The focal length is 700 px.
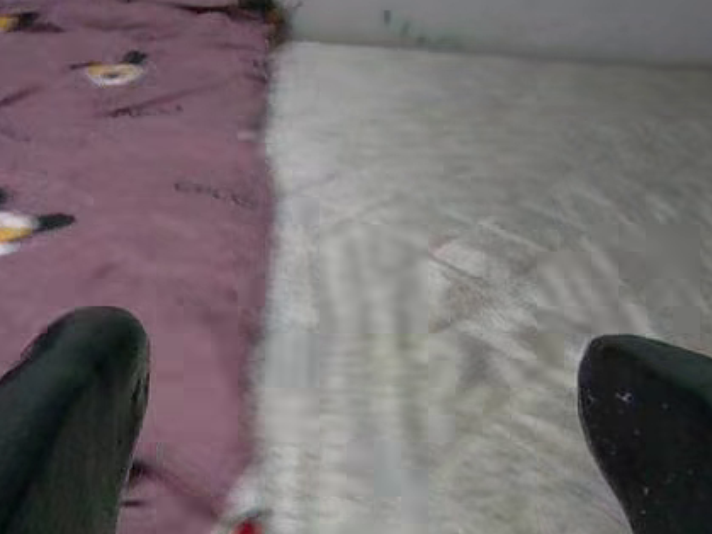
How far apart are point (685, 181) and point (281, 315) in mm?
664

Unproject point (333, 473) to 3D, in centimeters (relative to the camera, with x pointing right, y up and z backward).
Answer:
(-1.7, -15.0, -49.4)

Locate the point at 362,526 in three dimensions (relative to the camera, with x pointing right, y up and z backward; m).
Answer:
(0.004, -0.175, -0.459)

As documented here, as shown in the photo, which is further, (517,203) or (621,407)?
(517,203)

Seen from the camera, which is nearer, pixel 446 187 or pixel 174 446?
pixel 174 446

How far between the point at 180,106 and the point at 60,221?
326 millimetres

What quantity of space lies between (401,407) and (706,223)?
1.810 ft

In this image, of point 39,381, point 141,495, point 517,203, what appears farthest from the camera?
point 517,203

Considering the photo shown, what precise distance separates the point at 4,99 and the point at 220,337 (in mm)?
611

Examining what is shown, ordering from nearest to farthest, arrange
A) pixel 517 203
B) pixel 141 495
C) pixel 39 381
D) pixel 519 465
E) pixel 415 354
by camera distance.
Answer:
pixel 39 381, pixel 141 495, pixel 519 465, pixel 415 354, pixel 517 203

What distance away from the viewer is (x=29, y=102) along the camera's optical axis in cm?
94.1

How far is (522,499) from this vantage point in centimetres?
49.3

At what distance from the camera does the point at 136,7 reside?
4.081 ft

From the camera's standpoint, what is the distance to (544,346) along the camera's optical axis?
647 mm

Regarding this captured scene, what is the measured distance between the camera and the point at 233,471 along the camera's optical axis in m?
0.450

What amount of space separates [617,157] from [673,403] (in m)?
1.048

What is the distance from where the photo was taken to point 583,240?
0.828 metres

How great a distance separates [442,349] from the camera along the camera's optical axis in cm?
62.9

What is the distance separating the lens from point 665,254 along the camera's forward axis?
0.821m

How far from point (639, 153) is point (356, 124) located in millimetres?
430

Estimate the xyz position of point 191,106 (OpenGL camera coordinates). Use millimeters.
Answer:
(-231, 223, -971)

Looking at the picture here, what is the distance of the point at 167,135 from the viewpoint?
89.2 cm

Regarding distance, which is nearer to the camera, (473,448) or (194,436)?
(194,436)
